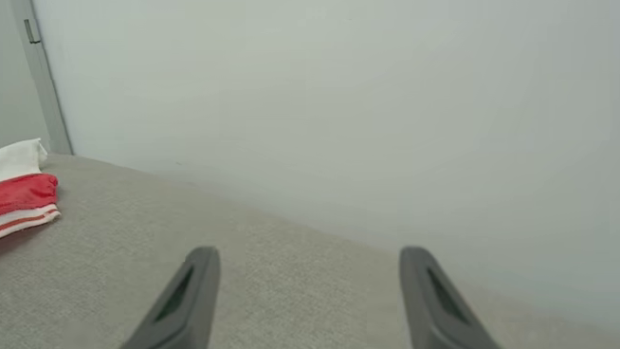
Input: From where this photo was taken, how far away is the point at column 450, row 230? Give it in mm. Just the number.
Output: 505
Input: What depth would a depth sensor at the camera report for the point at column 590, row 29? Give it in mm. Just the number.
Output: 389
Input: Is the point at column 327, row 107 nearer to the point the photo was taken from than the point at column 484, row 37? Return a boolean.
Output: false
